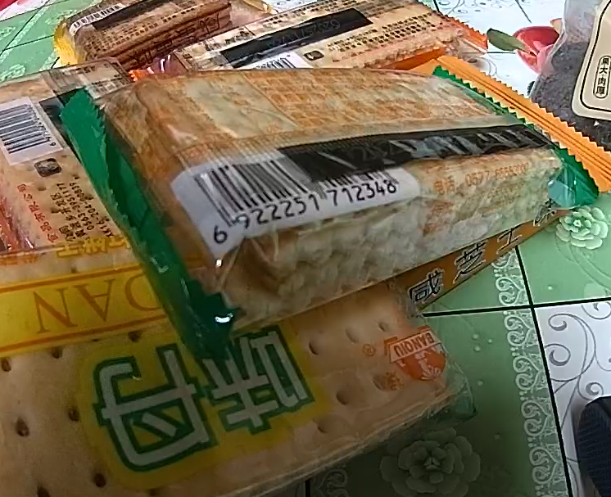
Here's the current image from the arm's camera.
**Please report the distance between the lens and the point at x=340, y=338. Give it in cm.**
9.0cm

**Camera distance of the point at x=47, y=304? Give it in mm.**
70mm

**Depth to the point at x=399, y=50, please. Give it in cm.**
17.2cm

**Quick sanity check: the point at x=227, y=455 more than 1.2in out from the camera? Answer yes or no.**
Yes

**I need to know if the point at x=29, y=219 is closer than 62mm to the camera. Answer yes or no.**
No

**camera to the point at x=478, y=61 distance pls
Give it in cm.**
18.1cm

